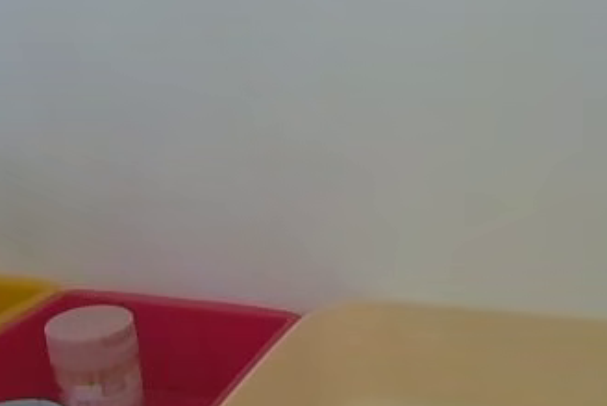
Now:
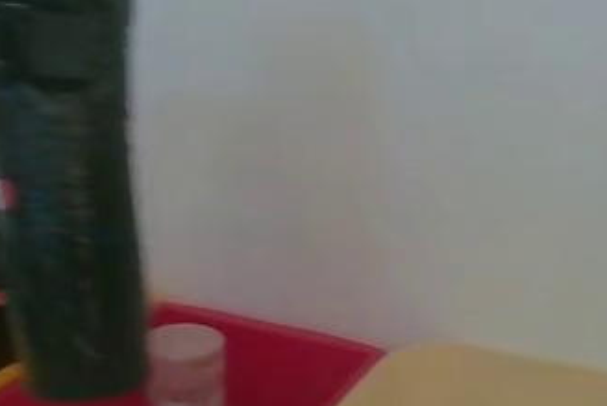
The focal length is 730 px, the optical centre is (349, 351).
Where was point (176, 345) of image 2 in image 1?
[84, 327]
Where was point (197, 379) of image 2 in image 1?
[108, 359]
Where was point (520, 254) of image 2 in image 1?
[425, 204]
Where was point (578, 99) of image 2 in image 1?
[464, 41]
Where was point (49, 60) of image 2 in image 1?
moved
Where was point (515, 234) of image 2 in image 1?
[417, 184]
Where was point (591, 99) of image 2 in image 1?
[476, 40]
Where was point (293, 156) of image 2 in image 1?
[188, 125]
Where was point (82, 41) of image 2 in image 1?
moved
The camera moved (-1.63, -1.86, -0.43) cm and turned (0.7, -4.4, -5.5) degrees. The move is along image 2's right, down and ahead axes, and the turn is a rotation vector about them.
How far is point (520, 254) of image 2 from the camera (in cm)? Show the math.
Match in image 1: (425, 204)
Lens distortion: small
With the camera's turn undone = (425, 204) rotated by (-0.7, 4.4, 5.5) degrees = (495, 222)
Shift in y = 222 − 254 = -32 px
Pixels from centre = 222 − 351 = -129 px
Depth = (focal length × move down − pixels from centre × move ahead) ÷ shift = (730 × (-1.86) − (-129) × (-0.43)) ÷ (-32) = (-1357.8 − 55.47) ÷ (-32) = -1413.27 ÷ (-32) = 44.2 cm
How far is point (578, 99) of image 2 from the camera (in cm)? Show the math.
Match in image 1: (464, 41)
Lens distortion: small
With the camera's turn undone = (464, 41) rotated by (-0.7, 4.4, 5.5) degrees = (551, 62)
Shift in y = 62 − 99 = -37 px
Pixels from centre = 62 − 351 = -289 px
Depth = (focal length × move down − pixels from centre × move ahead) ÷ shift = (730 × (-1.86) − (-289) × (-0.43)) ÷ (-37) = (-1357.8 − 124.27) ÷ (-37) = -1482.07 ÷ (-37) = 40.1 cm
